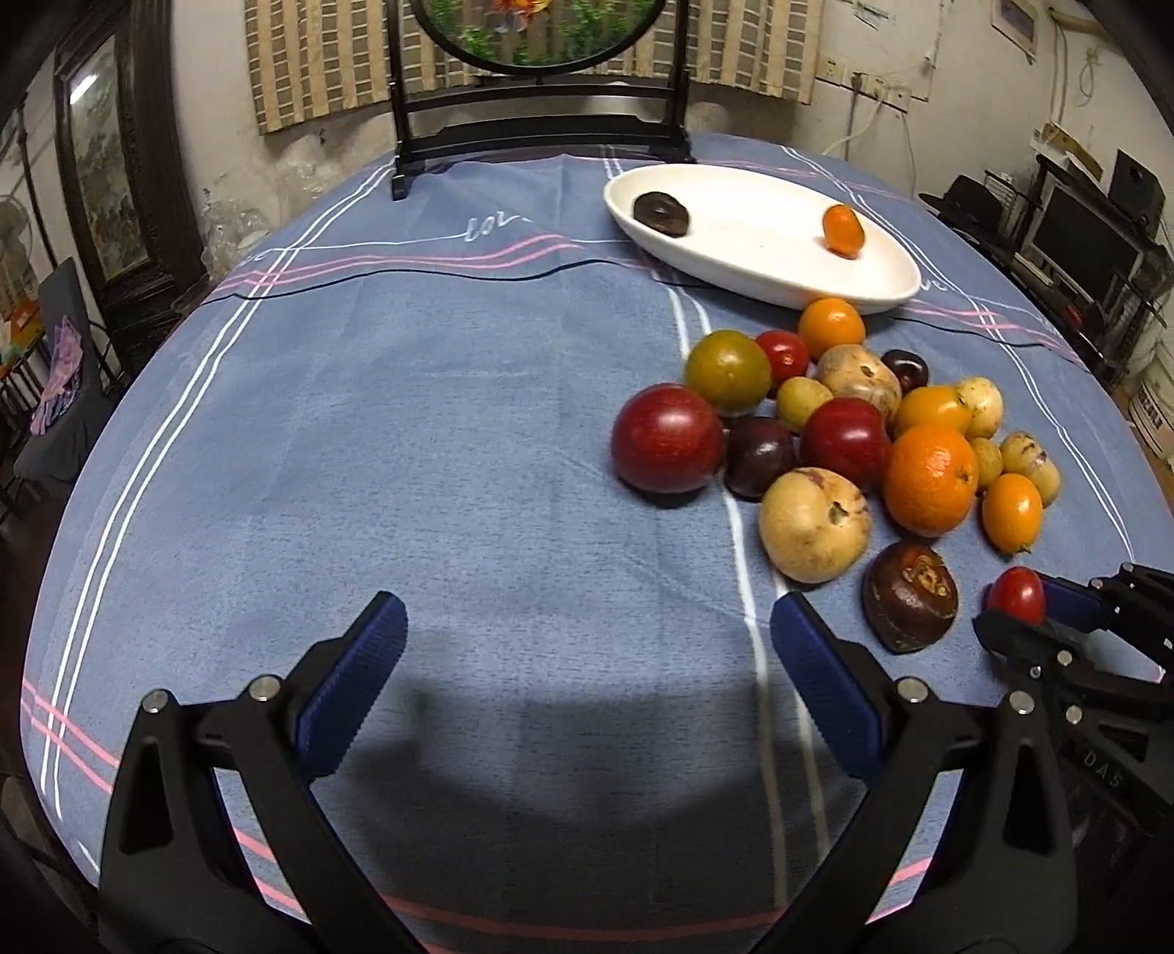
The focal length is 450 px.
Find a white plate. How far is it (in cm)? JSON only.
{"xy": [756, 230], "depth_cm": 32.5}
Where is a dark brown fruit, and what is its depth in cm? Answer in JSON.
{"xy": [910, 594], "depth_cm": 11.9}
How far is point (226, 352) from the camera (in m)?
0.225
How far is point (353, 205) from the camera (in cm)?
38.3
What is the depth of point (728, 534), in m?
0.158
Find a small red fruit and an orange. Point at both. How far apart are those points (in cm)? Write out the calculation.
Small red fruit: at (666, 435), depth ≈ 14.6 cm
Orange: at (931, 481), depth ≈ 13.2 cm
Difference in the image plane ≈ 10.3 cm
Depth difference = 14.6 - 13.2 = 1.4 cm
Distance = sqrt(difference in the image plane^2 + depth difference^2) = sqrt(10.3^2 + 1.4^2) = 10.4 cm
